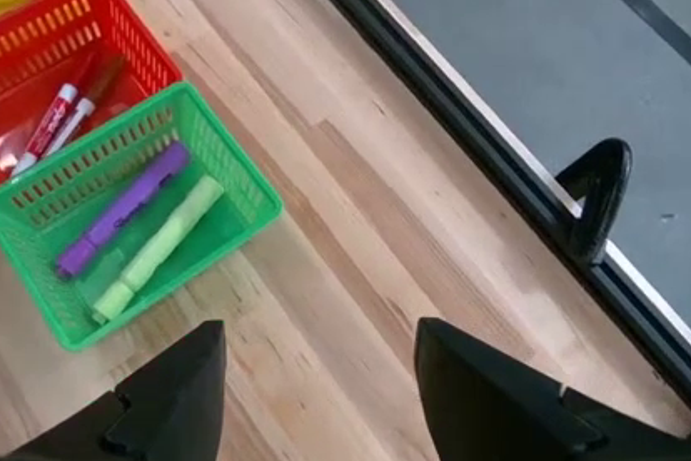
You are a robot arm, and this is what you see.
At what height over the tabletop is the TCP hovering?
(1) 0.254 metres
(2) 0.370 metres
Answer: (1) 0.254 metres
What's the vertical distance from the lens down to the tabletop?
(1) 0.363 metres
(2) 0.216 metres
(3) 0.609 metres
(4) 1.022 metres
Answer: (1) 0.363 metres
